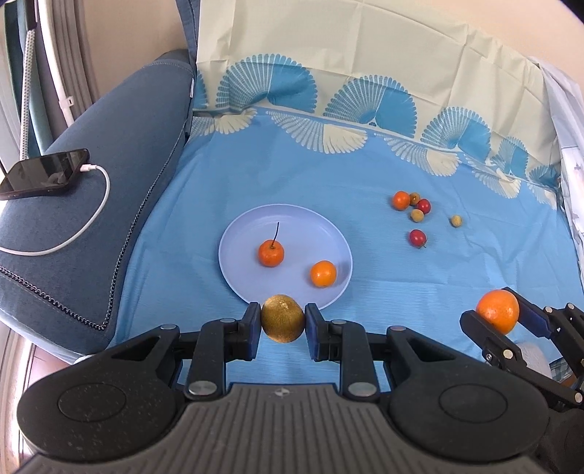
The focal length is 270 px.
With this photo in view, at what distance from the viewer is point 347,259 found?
388 mm

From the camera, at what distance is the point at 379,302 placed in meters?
0.37

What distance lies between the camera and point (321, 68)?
544 millimetres

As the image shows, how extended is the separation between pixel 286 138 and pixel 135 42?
63.8cm

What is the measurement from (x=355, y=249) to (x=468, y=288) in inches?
8.78

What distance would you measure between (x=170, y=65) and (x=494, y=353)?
758mm

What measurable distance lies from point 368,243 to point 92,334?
1.376 feet

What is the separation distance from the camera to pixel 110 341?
262mm

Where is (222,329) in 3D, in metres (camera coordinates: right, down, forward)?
(-0.023, 0.031, 0.095)

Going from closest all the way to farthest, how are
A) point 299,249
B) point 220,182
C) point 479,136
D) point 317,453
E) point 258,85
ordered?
point 317,453 < point 299,249 < point 220,182 < point 258,85 < point 479,136

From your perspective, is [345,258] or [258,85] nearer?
[345,258]

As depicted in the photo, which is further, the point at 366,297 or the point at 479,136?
the point at 479,136

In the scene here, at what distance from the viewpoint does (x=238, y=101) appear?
585 millimetres

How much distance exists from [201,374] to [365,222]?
43.8cm

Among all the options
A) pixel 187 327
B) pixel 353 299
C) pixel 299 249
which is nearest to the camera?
pixel 187 327

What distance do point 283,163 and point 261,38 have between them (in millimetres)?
317

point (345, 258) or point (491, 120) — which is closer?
point (345, 258)

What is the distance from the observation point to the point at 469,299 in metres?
0.38

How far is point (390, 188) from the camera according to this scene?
1.736 feet

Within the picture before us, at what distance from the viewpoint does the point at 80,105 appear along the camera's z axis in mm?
625

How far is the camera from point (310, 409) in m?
0.05

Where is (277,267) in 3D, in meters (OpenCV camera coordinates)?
(-0.010, 0.034, 0.383)

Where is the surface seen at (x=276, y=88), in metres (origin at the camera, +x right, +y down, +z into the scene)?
(-0.021, -0.372, 0.573)
